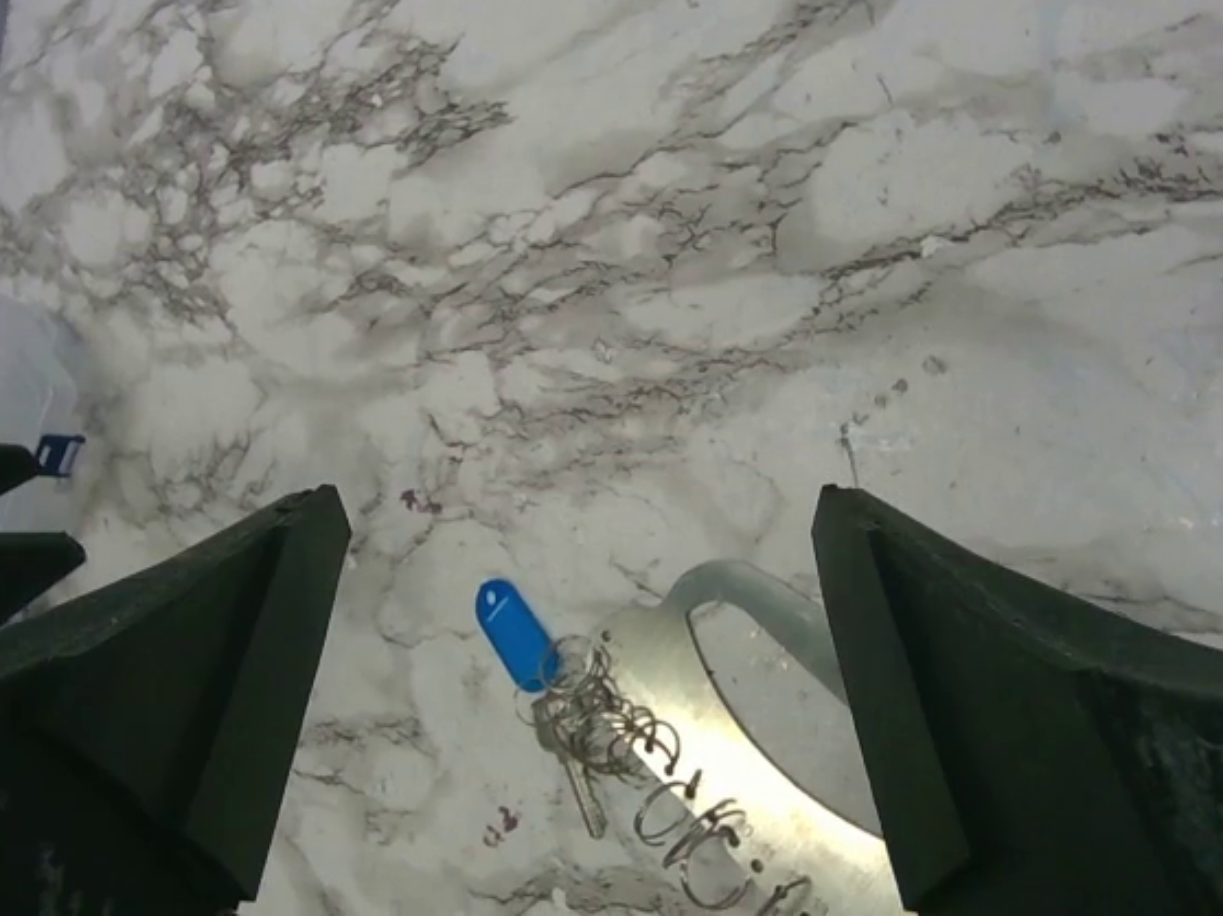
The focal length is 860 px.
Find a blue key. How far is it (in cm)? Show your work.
Pixel: (516, 632)
Opposite edges: (482, 583), (549, 684)
Size in pixels = √((549 - 482)² + (684 - 583)²) = 121 px
Physical size ≈ 4.9 cm
Distance = focal length × physical size / size in pixels = 860 × 4.9 / 121 = 34.8 cm
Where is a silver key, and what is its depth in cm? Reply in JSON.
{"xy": [586, 792], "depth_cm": 31.1}
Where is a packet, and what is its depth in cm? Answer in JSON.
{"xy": [9, 380], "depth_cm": 53.2}
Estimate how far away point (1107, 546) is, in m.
0.23
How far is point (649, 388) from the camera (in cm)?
31.7
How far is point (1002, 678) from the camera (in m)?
0.08
